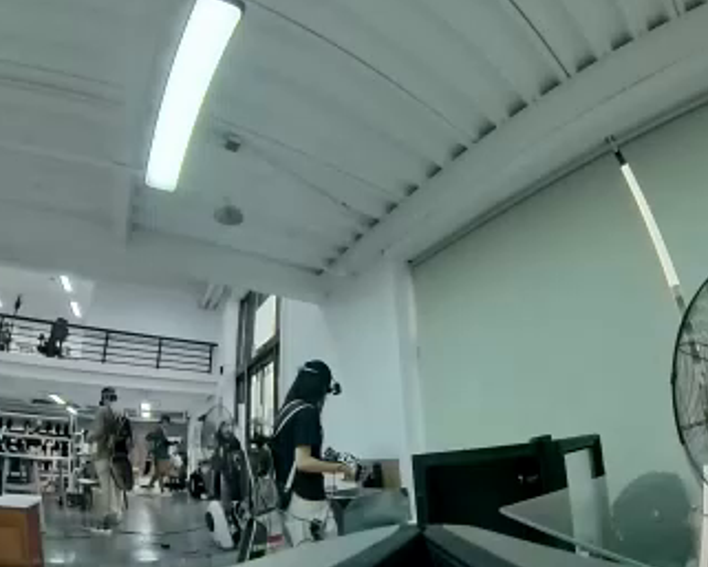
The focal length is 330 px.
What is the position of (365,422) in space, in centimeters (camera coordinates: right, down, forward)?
(6.8, 110.1, 249.6)

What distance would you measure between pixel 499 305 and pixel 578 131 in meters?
1.157

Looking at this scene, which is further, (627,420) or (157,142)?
(157,142)

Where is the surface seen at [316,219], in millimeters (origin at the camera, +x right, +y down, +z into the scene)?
(-312, -534, 2852)

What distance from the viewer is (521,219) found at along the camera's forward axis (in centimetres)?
202.2

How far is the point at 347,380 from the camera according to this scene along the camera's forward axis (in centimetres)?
286.0

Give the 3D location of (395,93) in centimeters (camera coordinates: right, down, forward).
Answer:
(20.6, -108.9, 184.9)

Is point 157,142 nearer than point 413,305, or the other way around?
point 157,142

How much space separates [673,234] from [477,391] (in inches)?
56.62

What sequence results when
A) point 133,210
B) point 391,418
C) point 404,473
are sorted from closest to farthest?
point 404,473
point 391,418
point 133,210

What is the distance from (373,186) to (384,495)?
216.0cm

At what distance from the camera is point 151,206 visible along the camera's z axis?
2.529m

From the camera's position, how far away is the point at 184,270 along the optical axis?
115.22 inches

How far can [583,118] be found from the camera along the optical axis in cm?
155.8

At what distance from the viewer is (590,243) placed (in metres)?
1.593

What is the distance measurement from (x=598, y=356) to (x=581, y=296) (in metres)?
0.347

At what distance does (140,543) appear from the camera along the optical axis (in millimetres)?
2210

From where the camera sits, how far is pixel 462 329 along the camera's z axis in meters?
2.187

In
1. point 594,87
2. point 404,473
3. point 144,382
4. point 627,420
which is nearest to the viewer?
point 627,420

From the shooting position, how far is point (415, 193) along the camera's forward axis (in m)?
2.543

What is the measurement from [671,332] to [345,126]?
6.888 ft

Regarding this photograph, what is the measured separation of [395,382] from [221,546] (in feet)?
6.807

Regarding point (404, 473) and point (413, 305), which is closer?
point (404, 473)
